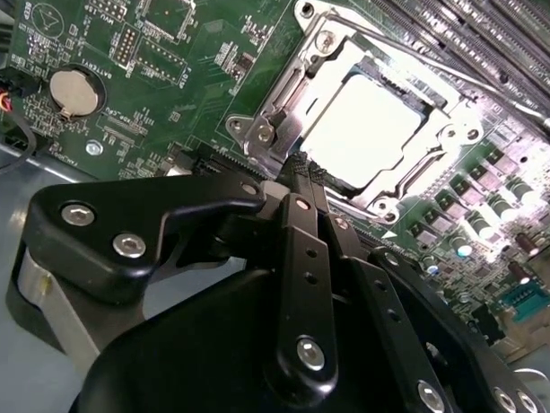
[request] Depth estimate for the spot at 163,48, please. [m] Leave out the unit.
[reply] 0.145
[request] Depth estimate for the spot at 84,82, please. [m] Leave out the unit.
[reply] 0.146
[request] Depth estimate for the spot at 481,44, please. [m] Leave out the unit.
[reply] 0.141
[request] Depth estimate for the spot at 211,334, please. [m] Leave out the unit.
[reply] 0.066
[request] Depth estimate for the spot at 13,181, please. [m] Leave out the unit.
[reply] 0.154
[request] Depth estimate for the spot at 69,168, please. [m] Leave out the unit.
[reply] 0.175
